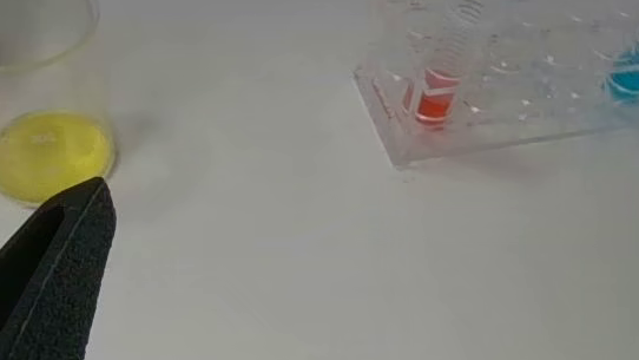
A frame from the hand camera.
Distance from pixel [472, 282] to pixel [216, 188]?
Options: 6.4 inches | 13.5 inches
6.4 inches
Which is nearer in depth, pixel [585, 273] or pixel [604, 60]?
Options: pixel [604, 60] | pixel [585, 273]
pixel [585, 273]
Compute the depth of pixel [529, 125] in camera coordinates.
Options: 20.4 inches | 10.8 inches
20.4 inches
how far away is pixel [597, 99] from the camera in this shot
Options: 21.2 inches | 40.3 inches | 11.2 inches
21.2 inches
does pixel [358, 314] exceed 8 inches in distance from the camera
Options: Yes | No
Yes
